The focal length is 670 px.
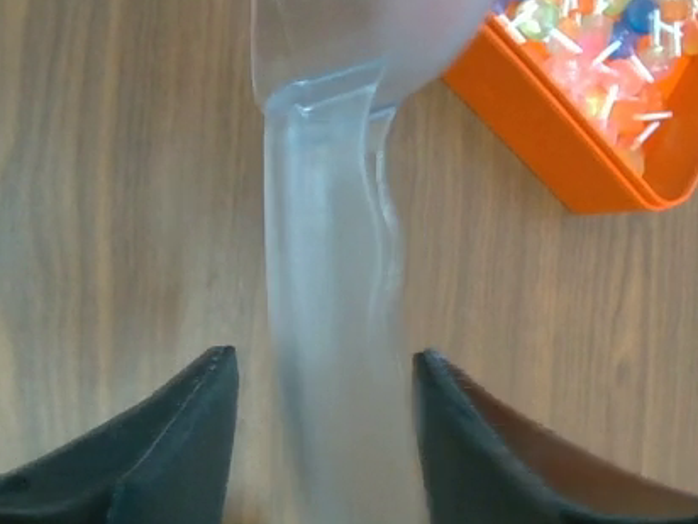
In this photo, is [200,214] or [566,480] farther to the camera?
[200,214]

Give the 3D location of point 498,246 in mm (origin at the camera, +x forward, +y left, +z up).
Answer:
(371, -82, 8)

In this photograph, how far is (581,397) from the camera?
0.399 metres

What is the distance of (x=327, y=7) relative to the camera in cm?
11.9

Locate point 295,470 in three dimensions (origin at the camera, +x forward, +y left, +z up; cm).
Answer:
(32.1, 2.6, -10.2)

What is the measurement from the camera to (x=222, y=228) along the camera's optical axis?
305 millimetres

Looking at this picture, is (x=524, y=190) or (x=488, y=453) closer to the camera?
(x=488, y=453)

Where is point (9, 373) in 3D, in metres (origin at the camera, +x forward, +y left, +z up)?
(0.267, 0.140, -0.046)

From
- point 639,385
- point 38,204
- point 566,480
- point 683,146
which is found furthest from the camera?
point 639,385

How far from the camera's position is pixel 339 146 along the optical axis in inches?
4.61

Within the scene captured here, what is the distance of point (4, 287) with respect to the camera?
0.873 feet

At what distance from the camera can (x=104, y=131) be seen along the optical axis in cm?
28.2

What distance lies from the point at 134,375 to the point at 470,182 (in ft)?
0.651

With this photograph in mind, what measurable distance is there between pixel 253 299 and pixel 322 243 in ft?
0.651

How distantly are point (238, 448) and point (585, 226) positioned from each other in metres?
0.238

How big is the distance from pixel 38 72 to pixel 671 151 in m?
0.331

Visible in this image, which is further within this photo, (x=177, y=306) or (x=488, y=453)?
(x=177, y=306)

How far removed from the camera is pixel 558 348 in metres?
0.391

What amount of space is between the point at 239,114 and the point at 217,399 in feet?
0.680

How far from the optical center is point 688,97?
40.5cm

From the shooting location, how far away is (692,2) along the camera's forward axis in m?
0.413

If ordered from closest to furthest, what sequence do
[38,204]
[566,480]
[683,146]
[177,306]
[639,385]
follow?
[566,480] < [38,204] < [177,306] < [683,146] < [639,385]
